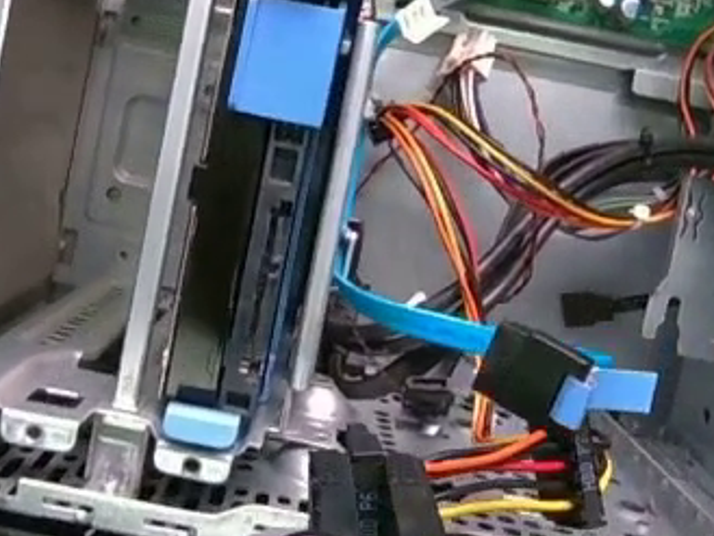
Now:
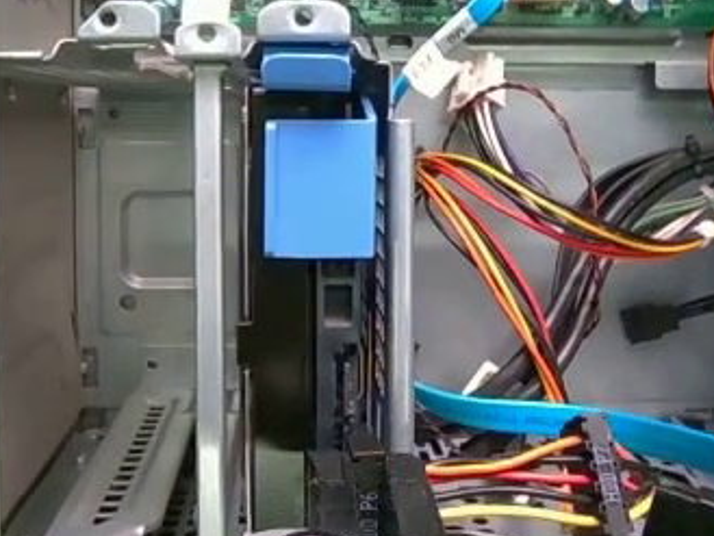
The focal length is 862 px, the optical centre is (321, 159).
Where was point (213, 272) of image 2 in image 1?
[182, 117]
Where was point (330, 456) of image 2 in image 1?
[250, 297]
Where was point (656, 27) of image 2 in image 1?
[642, 37]
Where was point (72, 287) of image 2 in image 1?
[66, 167]
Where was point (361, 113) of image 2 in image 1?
[335, 5]
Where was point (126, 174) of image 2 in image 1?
[135, 78]
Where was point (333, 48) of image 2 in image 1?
out of view
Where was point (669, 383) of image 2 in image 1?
hidden
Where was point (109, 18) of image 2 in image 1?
out of view
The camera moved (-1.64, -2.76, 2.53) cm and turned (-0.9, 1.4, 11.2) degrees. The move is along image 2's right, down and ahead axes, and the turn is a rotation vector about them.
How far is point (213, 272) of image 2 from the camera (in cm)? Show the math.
Match in image 1: (182, 117)
Lens distortion: small
Corrected for the turn = (182, 117) rotated by (0.9, -1.4, -11.2) degrees = (153, 133)
Shift in y = 133 − 272 = -139 px
Pixels from centre = 133 − 159 = -26 px
Depth = (focal length × move down − pixels from centre × move ahead) ÷ shift = (862 × (-2.76) − (-26) × 2.53) ÷ (-139) = (-2379.12 − (-65.78)) ÷ (-139) = -2313.34 ÷ (-139) = 16.6 cm
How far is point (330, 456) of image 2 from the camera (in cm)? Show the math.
Match in image 1: (250, 297)
Lens distortion: small
Corrected for the turn = (250, 297) rotated by (0.9, -1.4, -11.2) degrees = (256, 297)
Shift in y = 297 − 456 = -159 px
Pixels from centre = 297 − 159 = 138 px
Depth = (focal length × move down − pixels from centre × move ahead) ÷ shift = (862 × (-2.76) − 138 × 2.53) ÷ (-159) = (-2379.12 − 349.14) ÷ (-159) = -2728.26 ÷ (-159) = 17.2 cm
